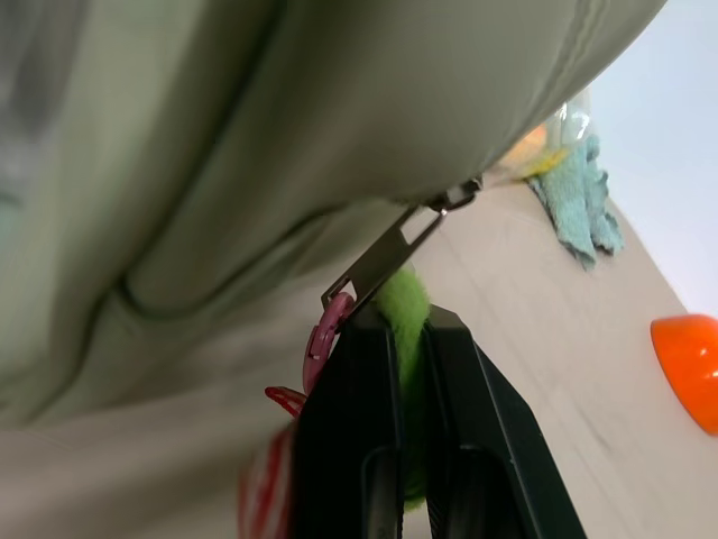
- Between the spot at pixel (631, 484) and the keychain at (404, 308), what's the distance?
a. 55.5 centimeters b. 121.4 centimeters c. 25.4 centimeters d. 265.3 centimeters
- c. 25.4 centimeters
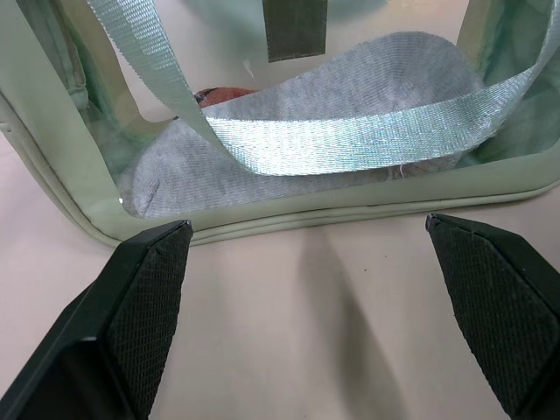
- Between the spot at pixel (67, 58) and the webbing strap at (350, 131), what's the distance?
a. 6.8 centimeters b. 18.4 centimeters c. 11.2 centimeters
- c. 11.2 centimeters
